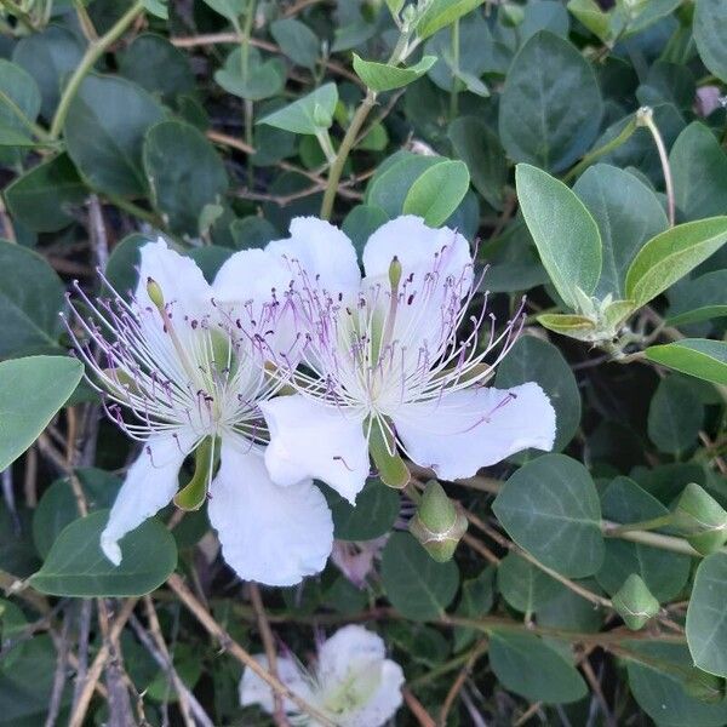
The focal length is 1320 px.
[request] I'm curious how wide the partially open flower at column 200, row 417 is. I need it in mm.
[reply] Width-wise, the partially open flower at column 200, row 417 comes in at 53mm.
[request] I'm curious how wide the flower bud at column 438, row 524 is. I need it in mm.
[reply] Width-wise, the flower bud at column 438, row 524 comes in at 12mm.
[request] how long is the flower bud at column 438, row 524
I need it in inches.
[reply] The physical length of the flower bud at column 438, row 524 comes to roughly 0.7in.
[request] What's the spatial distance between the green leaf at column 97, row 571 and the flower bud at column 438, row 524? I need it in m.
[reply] Between the green leaf at column 97, row 571 and the flower bud at column 438, row 524, the distance is 0.085m.
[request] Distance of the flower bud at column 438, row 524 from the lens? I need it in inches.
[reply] The estimated depth of the flower bud at column 438, row 524 from the camera is 11.2in.
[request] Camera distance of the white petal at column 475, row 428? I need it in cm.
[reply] The camera is separated from the white petal at column 475, row 428 by 29.4cm.
